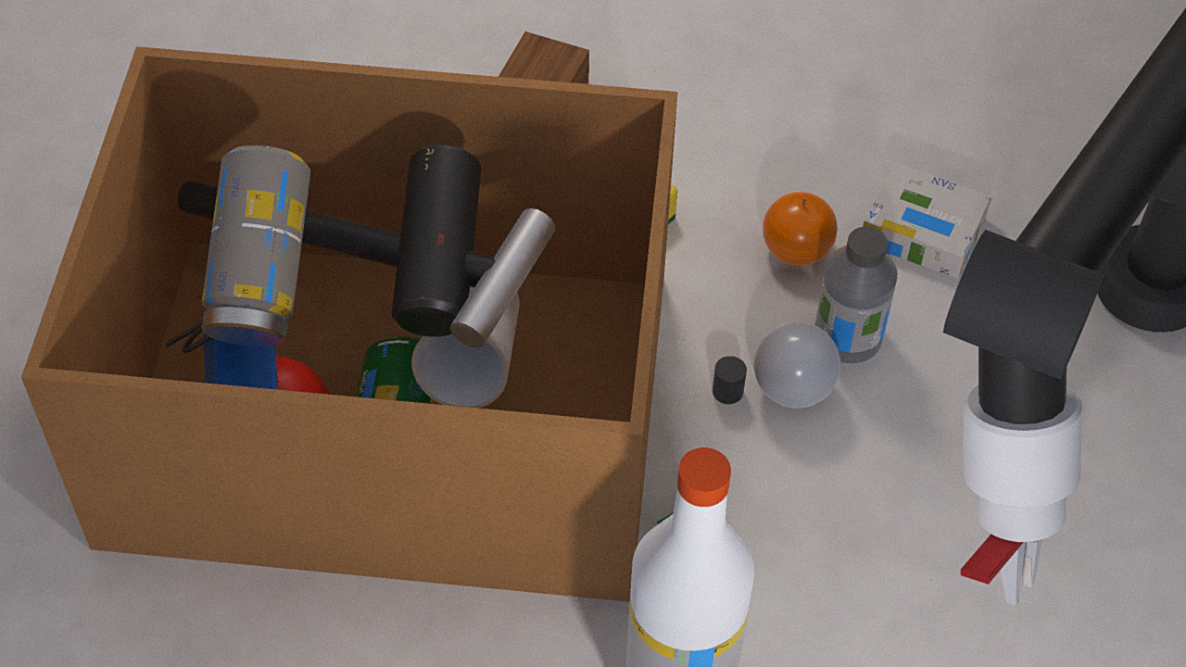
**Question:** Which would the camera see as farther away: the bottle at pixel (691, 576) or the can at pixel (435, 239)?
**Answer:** The can

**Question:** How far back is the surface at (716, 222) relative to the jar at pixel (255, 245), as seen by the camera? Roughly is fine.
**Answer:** 1 foot

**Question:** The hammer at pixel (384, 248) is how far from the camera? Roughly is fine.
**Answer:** 4 feet

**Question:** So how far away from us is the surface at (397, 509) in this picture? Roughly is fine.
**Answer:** 4 feet

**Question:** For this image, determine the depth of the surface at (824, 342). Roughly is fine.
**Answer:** 5 feet

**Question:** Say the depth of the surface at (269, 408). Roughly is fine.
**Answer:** 4 feet

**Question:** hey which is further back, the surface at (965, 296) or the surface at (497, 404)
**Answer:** The surface at (497, 404)

